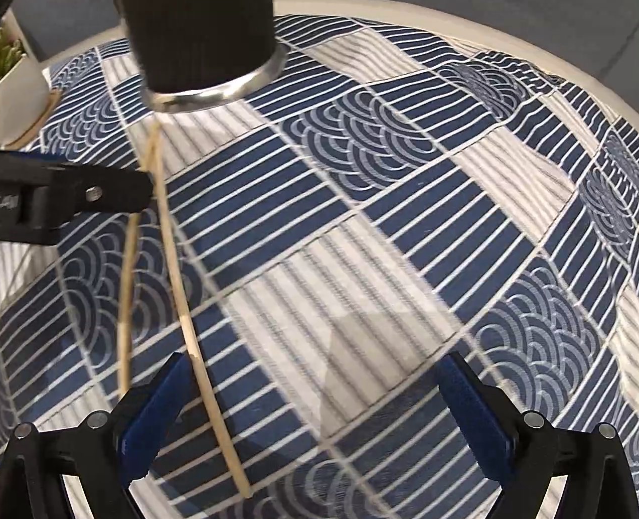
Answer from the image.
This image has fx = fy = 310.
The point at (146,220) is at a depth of 13.8 cm.
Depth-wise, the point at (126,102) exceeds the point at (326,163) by 2.6 cm.
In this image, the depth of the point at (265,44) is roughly 16.9 cm.
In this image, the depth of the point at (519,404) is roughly 10.8 cm.
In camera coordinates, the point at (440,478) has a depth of 9.5 cm.
